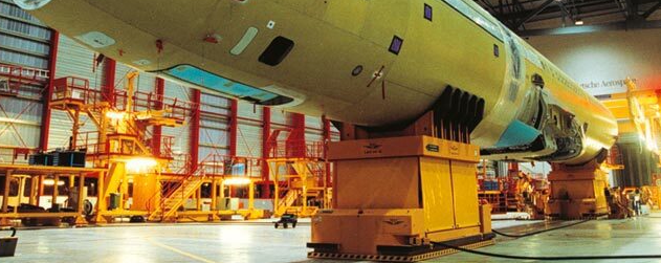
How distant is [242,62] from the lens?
14.4 feet

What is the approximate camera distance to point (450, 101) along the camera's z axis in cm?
650

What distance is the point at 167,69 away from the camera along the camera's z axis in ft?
14.3

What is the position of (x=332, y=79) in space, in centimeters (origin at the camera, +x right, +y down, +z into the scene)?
(2, -54, 512)

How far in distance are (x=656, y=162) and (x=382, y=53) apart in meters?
25.8

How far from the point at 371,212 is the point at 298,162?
2034 centimetres

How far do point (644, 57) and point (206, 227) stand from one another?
28.1 m

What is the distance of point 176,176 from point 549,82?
1912 cm

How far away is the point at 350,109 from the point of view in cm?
593

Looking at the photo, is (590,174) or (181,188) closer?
(590,174)

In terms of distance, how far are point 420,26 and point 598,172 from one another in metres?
12.0

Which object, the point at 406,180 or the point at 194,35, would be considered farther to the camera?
the point at 406,180

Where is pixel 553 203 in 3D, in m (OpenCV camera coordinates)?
(6.88, 2.23, 15.29)

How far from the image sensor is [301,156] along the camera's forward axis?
2617 cm

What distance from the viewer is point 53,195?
1909 centimetres

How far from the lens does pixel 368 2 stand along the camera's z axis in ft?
15.9

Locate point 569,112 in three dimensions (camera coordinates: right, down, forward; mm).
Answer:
(5452, -430, 11267)

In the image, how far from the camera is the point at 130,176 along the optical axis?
995 inches

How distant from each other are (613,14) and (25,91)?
34.2 metres

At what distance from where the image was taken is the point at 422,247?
604cm

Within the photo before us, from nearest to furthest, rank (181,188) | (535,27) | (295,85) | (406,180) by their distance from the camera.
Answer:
(295,85)
(406,180)
(181,188)
(535,27)

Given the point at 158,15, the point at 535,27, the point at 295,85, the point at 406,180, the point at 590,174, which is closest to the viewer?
the point at 158,15

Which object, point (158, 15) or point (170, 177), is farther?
point (170, 177)
